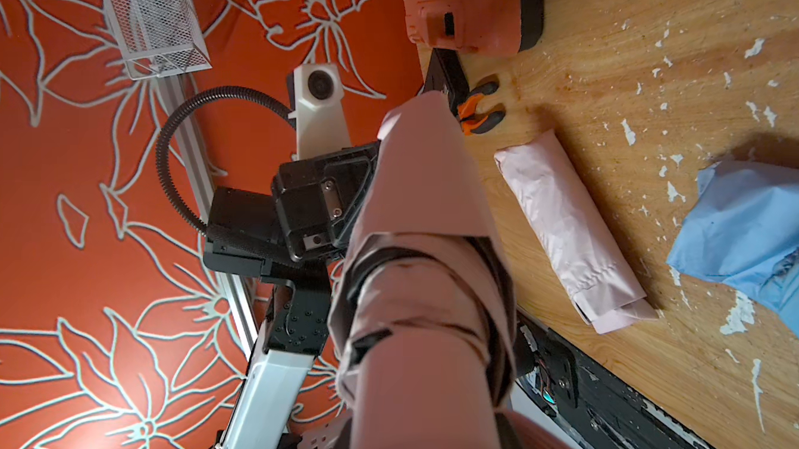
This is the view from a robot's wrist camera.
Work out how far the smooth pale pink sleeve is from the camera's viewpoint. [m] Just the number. 0.339
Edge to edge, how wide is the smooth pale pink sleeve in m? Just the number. 0.056
